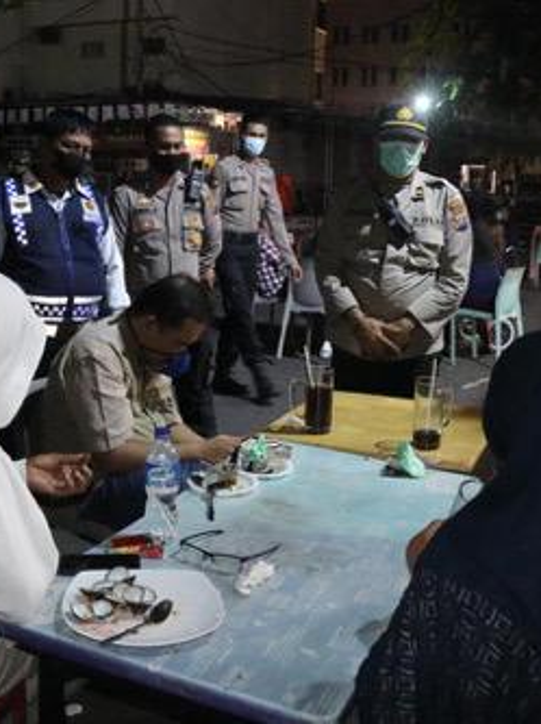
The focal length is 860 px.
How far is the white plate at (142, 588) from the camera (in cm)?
181.0
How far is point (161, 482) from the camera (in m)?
2.385
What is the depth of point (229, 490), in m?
2.560
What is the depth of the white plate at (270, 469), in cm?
269.2
